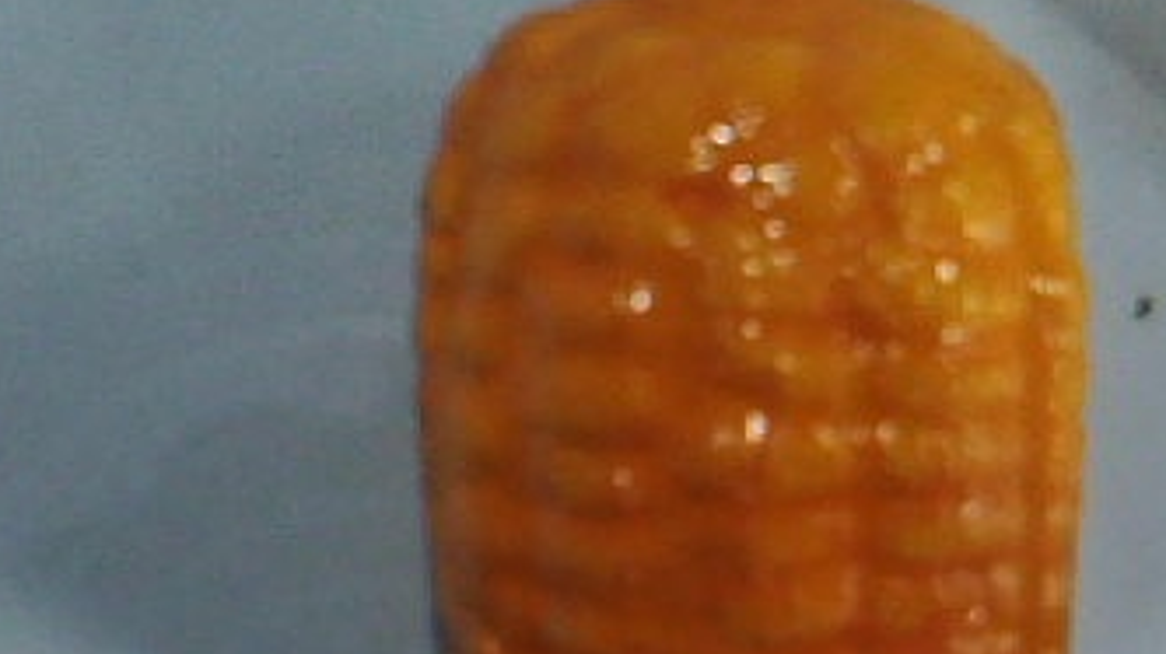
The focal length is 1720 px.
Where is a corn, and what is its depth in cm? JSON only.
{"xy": [758, 299], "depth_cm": 8.8}
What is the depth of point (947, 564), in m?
0.09
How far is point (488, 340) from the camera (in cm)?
9.4
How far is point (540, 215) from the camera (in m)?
0.09
